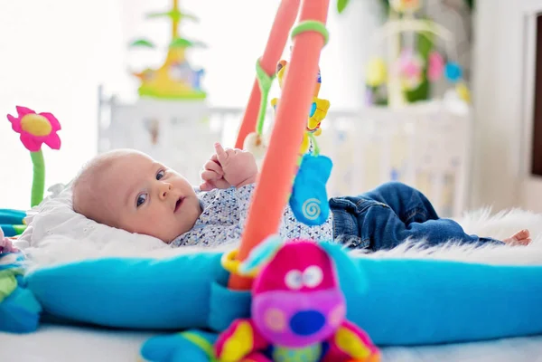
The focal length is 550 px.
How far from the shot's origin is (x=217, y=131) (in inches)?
85.4

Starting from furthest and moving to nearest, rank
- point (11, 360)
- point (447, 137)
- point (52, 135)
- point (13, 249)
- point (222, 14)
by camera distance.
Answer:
1. point (222, 14)
2. point (447, 137)
3. point (52, 135)
4. point (13, 249)
5. point (11, 360)

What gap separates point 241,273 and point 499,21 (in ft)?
8.27

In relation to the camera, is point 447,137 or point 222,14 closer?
point 447,137

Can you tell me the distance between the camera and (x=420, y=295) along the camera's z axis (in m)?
0.68

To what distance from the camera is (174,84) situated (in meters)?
2.33

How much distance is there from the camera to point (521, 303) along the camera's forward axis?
72 cm

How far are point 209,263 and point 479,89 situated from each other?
99.0 inches

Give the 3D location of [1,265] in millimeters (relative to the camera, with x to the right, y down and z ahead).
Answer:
(-368, 115, 754)

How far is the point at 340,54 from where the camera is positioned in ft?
10.1

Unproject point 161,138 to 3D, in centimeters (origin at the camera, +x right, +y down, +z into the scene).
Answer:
(-43, -17, 215)

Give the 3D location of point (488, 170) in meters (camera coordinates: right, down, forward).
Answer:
(1.08, -0.05, 2.74)

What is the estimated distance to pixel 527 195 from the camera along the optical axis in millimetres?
2443

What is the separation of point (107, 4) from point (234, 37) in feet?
2.24

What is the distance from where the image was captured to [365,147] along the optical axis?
230 centimetres

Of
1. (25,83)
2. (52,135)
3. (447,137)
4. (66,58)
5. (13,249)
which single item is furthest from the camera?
(447,137)

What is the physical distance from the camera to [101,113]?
213cm

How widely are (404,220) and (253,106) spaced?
39cm

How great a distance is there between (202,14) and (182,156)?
3.63ft

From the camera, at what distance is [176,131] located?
2.15m

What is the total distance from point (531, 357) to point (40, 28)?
5.33 feet

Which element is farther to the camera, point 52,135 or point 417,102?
point 417,102

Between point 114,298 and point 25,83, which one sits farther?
point 25,83
